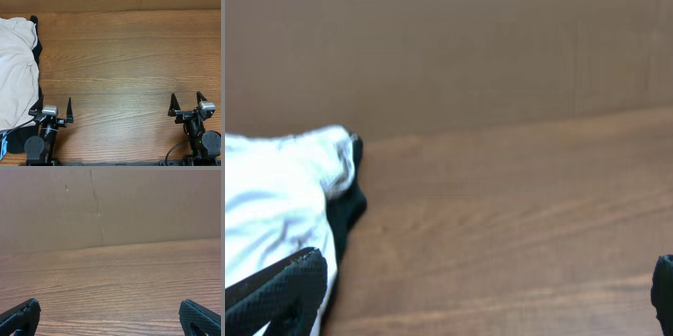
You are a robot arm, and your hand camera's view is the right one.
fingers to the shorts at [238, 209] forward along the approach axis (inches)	7.2
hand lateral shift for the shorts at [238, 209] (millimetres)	left 232
